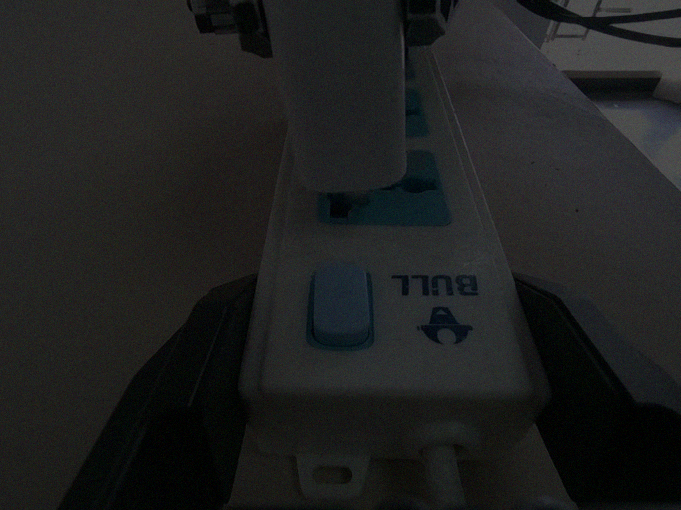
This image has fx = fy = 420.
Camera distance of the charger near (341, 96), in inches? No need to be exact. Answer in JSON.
{"value_in": 3}
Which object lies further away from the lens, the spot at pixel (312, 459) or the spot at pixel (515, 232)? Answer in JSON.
{"value": "spot at pixel (515, 232)"}
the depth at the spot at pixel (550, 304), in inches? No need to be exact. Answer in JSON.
{"value_in": 3}
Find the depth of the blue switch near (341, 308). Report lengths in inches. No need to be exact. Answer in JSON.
{"value_in": 3}
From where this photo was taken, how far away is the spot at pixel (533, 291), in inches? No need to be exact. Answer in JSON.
{"value_in": 3}
